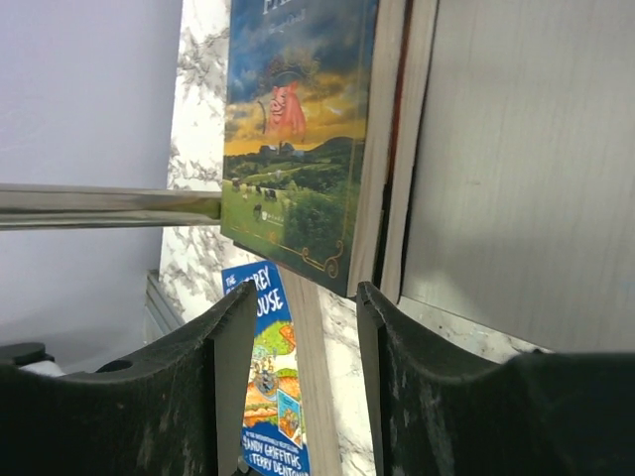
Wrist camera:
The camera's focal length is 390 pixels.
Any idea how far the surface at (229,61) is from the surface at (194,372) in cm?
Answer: 22.7 cm
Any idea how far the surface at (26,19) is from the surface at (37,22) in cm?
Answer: 1.0 cm
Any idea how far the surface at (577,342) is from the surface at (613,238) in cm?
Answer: 3.5 cm
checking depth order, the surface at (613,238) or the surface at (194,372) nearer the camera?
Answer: The surface at (194,372)
